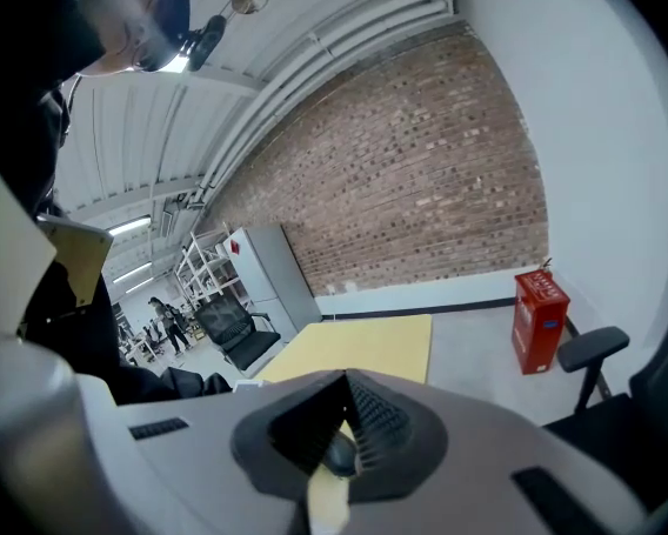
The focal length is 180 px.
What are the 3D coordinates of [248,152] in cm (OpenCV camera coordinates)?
(-114.0, -153.3, 205.7)

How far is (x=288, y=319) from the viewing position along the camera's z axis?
6.522ft

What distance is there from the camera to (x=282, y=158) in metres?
1.864

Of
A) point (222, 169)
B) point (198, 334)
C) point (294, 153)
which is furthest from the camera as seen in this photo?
point (198, 334)

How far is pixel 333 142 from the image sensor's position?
1.533m

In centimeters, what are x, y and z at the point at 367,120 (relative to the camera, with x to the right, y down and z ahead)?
(26.8, -129.1, 130.6)

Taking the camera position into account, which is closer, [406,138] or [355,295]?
[406,138]

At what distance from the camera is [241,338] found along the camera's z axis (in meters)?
1.675

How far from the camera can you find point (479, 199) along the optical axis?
43.72 inches

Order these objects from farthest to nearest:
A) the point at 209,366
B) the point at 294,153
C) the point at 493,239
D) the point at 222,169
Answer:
the point at 209,366
the point at 222,169
the point at 294,153
the point at 493,239

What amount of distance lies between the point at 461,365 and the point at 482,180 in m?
1.396

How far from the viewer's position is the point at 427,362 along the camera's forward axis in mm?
384

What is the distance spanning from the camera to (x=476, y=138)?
947 millimetres

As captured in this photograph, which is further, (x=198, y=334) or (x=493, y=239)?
(x=198, y=334)

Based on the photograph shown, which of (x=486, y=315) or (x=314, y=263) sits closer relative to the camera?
(x=486, y=315)

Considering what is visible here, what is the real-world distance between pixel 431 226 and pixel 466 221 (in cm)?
30.0

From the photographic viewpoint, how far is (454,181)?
1.165m

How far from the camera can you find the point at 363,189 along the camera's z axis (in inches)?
62.04

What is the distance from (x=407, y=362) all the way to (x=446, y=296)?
4.703 ft

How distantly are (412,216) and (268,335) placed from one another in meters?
1.743

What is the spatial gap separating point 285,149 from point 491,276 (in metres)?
2.458

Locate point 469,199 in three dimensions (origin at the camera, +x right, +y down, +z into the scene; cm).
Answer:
(106.4, -56.4, 115.0)

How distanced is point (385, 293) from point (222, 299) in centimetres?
174.4
